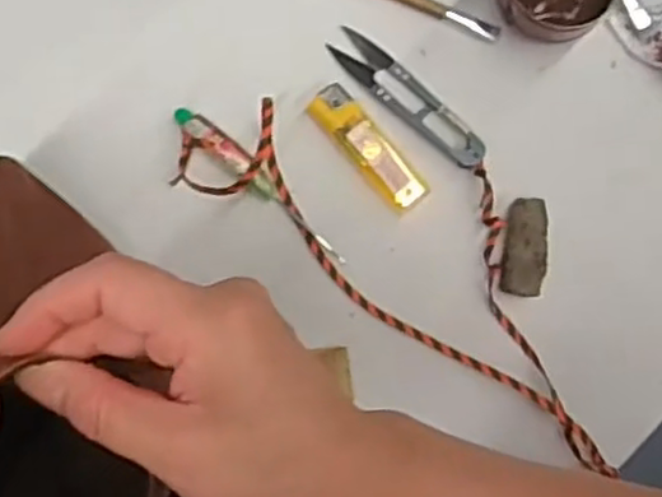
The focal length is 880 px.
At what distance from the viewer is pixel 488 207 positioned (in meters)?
0.471

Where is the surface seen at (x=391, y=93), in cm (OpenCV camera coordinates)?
(3.3, -8.4, 47.5)

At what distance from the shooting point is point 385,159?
1.549 feet

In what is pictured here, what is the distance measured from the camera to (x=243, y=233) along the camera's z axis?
472mm

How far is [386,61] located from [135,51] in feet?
0.449

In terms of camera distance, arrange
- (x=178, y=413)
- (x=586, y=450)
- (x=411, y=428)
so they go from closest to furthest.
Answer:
(x=178, y=413) → (x=411, y=428) → (x=586, y=450)

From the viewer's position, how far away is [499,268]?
47.1 cm

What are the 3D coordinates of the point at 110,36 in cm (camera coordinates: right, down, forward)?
(-12.1, -11.6, 48.7)

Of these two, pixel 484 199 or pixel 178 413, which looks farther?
pixel 484 199

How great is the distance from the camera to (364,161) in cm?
47.4

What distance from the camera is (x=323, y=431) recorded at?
0.298m

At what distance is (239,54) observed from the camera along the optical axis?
0.482 meters

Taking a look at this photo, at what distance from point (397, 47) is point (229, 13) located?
94 millimetres

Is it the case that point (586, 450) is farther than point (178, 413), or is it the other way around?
point (586, 450)

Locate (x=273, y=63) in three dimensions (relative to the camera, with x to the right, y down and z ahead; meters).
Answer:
(-0.032, -0.101, 0.481)

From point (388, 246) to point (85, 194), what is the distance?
16.4cm

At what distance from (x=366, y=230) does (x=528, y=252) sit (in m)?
0.088

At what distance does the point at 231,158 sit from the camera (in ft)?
1.530

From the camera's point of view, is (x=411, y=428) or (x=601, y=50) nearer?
(x=411, y=428)

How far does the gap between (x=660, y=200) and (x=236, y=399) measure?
12.19 inches

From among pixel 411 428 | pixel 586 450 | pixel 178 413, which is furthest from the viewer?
pixel 586 450

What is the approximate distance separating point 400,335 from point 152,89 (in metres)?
0.189

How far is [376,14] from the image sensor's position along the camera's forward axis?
47.9 cm
